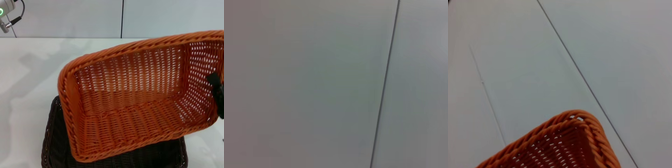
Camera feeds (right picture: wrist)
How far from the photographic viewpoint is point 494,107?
0.873 metres

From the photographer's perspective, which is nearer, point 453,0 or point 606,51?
point 606,51

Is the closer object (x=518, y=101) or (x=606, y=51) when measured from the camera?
(x=606, y=51)

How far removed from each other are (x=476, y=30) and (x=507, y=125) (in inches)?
17.89

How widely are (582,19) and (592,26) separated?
0.043 m

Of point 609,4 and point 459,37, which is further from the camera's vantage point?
point 459,37

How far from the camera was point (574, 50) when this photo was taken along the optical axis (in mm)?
679

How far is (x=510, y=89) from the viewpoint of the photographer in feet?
2.726

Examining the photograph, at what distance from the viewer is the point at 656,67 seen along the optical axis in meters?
0.534

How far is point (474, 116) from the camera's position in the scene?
3.090 ft

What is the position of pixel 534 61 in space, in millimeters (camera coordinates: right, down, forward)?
(-83, -76, 774)

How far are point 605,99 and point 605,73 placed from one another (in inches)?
2.61

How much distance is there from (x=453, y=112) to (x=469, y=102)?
0.135m

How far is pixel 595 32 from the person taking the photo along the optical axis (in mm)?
640

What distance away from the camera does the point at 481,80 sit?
3.100 feet

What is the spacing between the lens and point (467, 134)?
96.0cm

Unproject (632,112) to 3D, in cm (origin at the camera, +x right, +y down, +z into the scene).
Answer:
(16.8, 6.6, 55.4)

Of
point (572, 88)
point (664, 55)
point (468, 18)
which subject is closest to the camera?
point (664, 55)

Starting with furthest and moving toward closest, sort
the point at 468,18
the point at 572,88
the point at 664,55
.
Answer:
the point at 468,18 > the point at 572,88 > the point at 664,55

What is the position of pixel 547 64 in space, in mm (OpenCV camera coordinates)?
(-38, -60, 736)

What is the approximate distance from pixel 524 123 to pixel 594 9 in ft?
1.339

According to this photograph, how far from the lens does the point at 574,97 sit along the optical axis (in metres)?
0.659

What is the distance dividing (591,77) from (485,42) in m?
0.530
